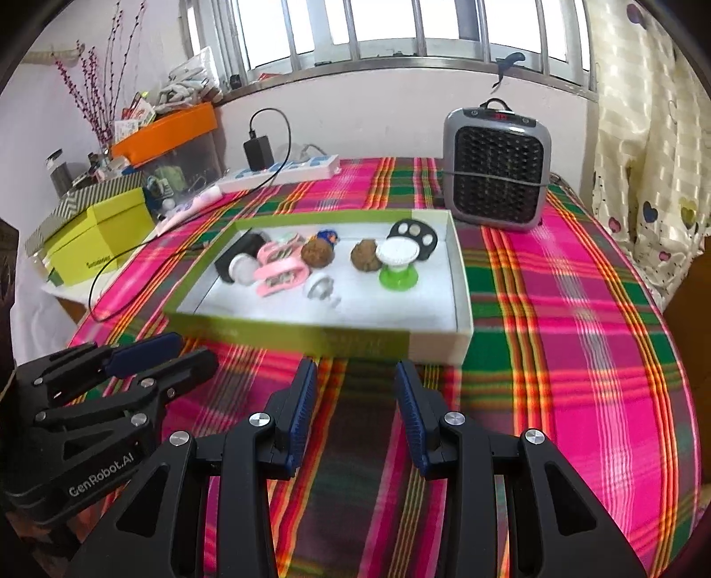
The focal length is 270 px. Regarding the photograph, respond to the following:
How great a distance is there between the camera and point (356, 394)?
0.164 metres

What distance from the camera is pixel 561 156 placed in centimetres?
42.9

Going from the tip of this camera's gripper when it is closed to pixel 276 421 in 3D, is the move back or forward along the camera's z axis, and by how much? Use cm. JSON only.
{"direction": "back", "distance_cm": 5.1}

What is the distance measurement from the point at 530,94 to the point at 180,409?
741 millimetres

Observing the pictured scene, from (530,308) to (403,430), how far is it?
5.60 inches

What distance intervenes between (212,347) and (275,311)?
62 millimetres

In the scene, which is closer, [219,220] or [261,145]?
[219,220]

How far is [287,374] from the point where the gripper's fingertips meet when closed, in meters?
0.071

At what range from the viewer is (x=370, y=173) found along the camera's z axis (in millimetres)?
438

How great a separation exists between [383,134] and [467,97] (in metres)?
0.206

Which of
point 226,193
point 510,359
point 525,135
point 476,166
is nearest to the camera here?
point 510,359

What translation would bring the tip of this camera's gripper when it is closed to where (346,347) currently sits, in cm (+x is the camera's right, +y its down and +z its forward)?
(-0.6, -0.5, 4.2)

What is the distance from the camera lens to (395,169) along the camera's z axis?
1.450ft

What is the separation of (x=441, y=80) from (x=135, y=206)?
659 mm

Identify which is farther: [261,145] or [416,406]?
[261,145]

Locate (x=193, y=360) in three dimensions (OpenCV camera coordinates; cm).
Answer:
(-8.4, 3.3, 12.3)

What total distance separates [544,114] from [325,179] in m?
0.498

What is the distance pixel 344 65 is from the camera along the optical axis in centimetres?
41.9

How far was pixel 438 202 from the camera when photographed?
32.1 cm

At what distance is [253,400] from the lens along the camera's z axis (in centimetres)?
16.8

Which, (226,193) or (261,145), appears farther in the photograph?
(226,193)

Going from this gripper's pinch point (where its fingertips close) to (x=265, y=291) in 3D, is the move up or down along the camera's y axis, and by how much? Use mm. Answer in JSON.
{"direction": "up", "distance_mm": 42}

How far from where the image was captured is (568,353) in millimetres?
154

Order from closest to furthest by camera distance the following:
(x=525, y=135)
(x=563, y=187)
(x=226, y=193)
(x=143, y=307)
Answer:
(x=525, y=135) → (x=143, y=307) → (x=563, y=187) → (x=226, y=193)

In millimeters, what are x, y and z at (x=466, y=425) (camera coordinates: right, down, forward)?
(36, 41, 75)

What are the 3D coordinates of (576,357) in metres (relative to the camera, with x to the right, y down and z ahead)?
(0.165, 0.044, 0.150)

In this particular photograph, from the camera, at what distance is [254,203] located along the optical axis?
41.1 centimetres
